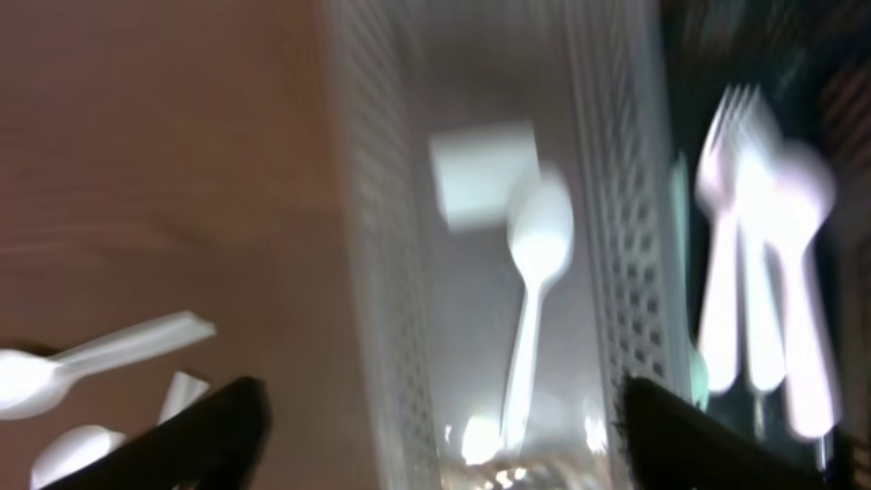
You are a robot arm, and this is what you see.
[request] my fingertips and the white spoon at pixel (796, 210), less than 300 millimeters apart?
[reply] Yes
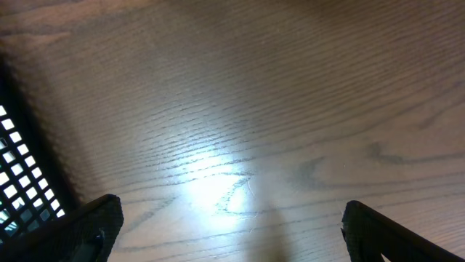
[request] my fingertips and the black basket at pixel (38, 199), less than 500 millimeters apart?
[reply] Yes
